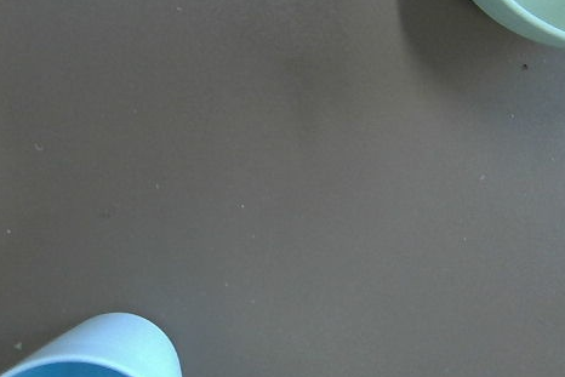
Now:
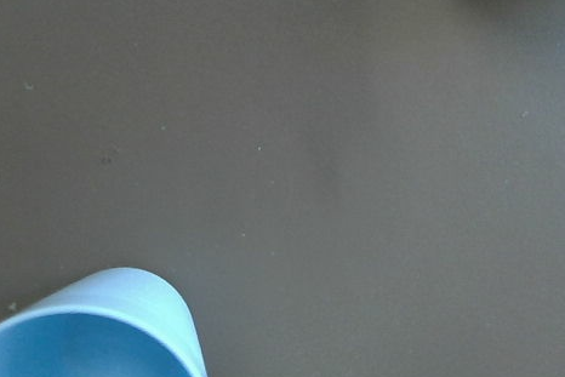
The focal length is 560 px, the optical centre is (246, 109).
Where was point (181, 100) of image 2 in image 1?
[174, 161]
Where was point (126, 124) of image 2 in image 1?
[125, 182]
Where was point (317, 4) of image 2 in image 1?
[297, 77]
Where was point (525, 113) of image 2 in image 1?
[483, 177]
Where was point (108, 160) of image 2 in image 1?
[108, 214]
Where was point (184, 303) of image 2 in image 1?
[172, 347]
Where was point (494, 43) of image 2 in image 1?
[455, 114]
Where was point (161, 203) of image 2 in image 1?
[154, 254]
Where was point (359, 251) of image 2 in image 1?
[331, 300]
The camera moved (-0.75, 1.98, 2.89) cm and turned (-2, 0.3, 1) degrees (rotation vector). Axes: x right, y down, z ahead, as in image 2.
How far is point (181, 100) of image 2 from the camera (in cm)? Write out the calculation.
In image 1: (174, 161)
Lens distortion: small
With the camera's turn undone = (174, 161) rotated by (2, -0.3, -1) degrees = (172, 143)
Parallax in y = 143 − 100 = 43 px
Pixels from centre = 143 − 109 = 34 px
Depth = (focal length × move down − pixels from centre × move ahead) ÷ parallax = (560 × 1.98 − 34 × 2.89) ÷ 43 = (1108.8 − 98.26) ÷ 43 = 1010.54 ÷ 43 = 23.5 cm
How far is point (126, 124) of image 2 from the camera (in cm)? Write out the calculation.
In image 1: (125, 182)
Lens distortion: small
With the camera's turn undone = (125, 182) rotated by (2, -0.3, -1) degrees = (124, 164)
Parallax in y = 164 − 124 = 40 px
Pixels from centre = 164 − 109 = 55 px
Depth = (focal length × move down − pixels from centre × move ahead) ÷ parallax = (560 × 1.98 − 55 × 2.89) ÷ 40 = (1108.8 − 158.95) ÷ 40 = 949.85 ÷ 40 = 23.7 cm
